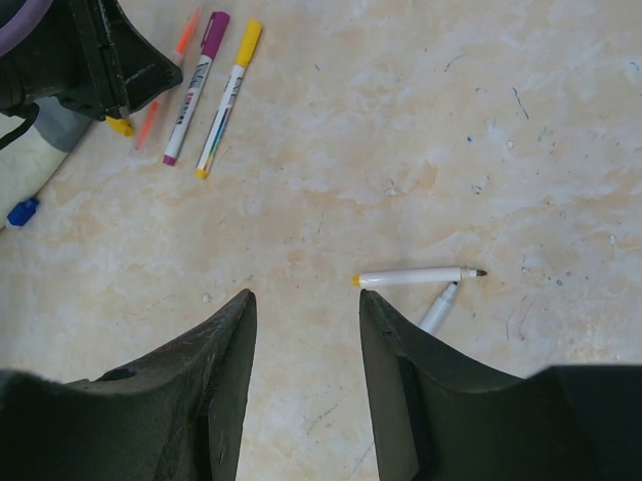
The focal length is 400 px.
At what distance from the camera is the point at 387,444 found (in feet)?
0.308

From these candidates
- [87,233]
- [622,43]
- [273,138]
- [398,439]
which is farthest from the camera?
[87,233]

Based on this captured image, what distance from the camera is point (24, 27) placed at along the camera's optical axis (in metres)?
0.220

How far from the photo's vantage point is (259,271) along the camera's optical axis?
31.5 cm

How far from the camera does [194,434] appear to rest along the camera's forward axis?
0.071 metres

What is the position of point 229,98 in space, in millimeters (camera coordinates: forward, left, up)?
(334, 76, 118)

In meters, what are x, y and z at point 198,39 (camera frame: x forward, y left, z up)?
(0.361, 0.111, 0.182)

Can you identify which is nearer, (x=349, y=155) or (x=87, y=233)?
(x=349, y=155)

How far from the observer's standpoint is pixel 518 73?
268 mm

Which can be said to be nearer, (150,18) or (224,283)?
(224,283)

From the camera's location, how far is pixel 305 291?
0.300 meters

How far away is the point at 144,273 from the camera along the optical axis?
0.352 m

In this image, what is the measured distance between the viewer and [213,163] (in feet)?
1.118

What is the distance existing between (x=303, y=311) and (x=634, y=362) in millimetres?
207

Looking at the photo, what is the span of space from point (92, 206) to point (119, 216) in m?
0.036

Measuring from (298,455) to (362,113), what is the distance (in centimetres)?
25.7

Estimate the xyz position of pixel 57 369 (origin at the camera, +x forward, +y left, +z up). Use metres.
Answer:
(0.374, 0.249, -0.123)

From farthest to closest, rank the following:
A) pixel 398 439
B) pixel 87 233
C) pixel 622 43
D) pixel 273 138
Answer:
pixel 87 233 → pixel 273 138 → pixel 622 43 → pixel 398 439

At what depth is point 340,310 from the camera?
290 mm

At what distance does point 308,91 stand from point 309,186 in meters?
0.078

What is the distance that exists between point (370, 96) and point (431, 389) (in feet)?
0.893

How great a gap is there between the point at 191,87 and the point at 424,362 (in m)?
0.335

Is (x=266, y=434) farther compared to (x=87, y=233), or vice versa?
(x=87, y=233)
